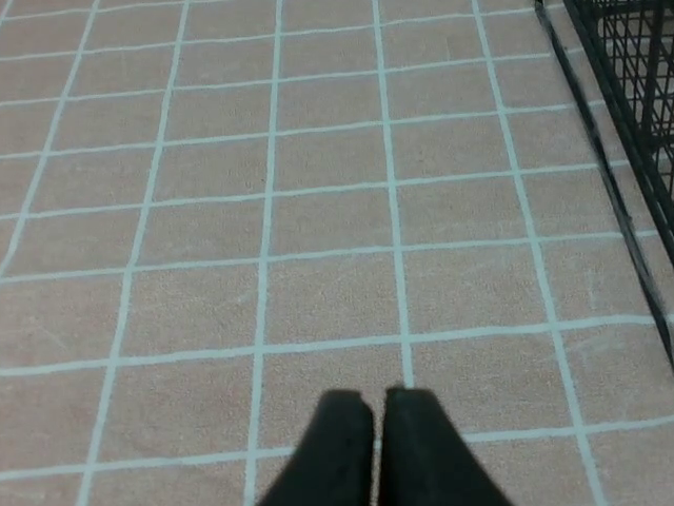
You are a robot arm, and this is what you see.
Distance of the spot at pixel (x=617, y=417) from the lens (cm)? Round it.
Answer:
28 centimeters
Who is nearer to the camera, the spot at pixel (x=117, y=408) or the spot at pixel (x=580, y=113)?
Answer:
the spot at pixel (x=117, y=408)
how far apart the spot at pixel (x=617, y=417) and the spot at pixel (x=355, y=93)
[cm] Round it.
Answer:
19 centimeters
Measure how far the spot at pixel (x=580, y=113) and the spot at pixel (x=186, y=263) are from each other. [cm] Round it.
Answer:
17 centimeters
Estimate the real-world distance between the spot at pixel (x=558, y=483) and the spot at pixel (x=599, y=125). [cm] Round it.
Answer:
17 centimeters
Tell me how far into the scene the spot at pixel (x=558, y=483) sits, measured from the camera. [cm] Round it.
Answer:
27 centimeters
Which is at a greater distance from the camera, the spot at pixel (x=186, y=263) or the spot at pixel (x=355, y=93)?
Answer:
the spot at pixel (x=355, y=93)
